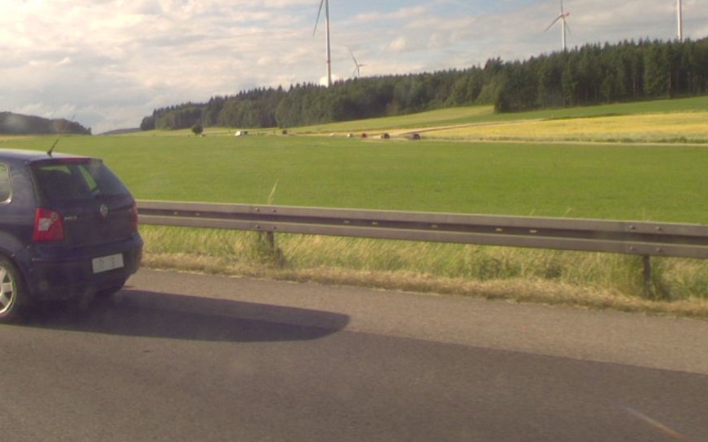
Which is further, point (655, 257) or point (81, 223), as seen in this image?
point (655, 257)

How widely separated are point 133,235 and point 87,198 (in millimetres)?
761

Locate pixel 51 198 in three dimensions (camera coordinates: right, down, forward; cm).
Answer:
(-255, -17, 648)

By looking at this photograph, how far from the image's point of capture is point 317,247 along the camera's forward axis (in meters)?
14.3

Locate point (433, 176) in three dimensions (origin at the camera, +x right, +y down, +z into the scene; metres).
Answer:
(5.36, -3.06, 58.64)

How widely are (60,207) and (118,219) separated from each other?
0.73 meters

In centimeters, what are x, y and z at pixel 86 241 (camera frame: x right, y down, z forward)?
(-228, 18, 661)

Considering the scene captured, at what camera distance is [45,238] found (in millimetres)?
6308

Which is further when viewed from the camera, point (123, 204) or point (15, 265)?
point (123, 204)

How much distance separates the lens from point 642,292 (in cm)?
842

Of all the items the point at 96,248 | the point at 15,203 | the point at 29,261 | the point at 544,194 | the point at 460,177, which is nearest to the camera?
the point at 29,261

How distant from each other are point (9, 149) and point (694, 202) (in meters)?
36.2

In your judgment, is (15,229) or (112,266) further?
(112,266)

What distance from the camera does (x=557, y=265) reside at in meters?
11.8

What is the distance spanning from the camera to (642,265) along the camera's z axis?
840 centimetres

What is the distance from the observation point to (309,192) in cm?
4539

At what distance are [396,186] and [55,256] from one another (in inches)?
1727

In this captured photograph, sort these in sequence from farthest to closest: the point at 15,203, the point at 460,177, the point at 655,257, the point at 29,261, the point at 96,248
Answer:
the point at 460,177
the point at 655,257
the point at 15,203
the point at 96,248
the point at 29,261

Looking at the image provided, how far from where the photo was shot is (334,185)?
5147cm

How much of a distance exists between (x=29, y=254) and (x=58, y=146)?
1.16 m

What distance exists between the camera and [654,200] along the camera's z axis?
39.6 meters

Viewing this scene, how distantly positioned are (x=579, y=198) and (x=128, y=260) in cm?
3602

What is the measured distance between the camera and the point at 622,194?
141 ft
